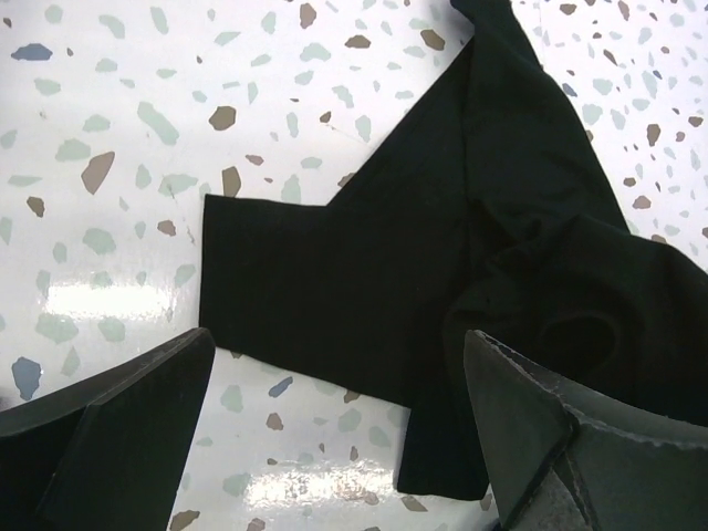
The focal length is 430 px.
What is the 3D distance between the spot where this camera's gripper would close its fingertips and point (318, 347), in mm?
116

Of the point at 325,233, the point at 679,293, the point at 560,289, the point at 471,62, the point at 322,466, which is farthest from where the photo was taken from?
the point at 471,62

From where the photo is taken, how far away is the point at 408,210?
0.295 metres

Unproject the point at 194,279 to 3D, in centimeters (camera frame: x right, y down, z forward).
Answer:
(-9.7, 0.6, 25.0)

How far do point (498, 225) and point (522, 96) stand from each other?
0.353 feet

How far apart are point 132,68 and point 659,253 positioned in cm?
31.3

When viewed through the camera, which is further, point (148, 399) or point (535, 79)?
point (535, 79)

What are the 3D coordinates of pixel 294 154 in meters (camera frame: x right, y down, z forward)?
(-0.043, -0.075, 0.281)

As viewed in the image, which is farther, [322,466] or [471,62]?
[471,62]

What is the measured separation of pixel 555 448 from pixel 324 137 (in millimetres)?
248

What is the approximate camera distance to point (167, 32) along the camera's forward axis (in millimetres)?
272

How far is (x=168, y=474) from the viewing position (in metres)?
0.113

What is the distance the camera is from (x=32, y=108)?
0.795ft

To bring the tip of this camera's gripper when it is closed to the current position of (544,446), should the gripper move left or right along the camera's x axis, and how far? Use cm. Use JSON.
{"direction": "right", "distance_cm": 4.5}

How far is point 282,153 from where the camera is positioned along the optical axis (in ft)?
0.916

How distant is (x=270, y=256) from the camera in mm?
264

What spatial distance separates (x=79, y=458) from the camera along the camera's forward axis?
3.04 inches

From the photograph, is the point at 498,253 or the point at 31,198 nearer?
the point at 31,198

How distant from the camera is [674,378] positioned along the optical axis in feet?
0.639

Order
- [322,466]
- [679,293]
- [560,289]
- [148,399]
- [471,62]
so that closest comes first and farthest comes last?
[148,399] < [679,293] < [560,289] < [322,466] < [471,62]

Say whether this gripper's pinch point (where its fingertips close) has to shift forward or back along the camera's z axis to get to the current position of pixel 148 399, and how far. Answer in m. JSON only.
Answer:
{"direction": "back", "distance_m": 0.046}

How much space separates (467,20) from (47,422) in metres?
0.379

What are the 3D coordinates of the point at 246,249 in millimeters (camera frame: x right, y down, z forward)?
(-70, -12, 261)

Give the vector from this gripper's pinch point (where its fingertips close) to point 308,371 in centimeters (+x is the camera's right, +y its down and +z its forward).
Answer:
(-2.3, 3.6, 10.9)

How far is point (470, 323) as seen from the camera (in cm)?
24.0

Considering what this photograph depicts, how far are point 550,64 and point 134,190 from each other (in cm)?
33.6

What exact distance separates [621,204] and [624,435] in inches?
13.64
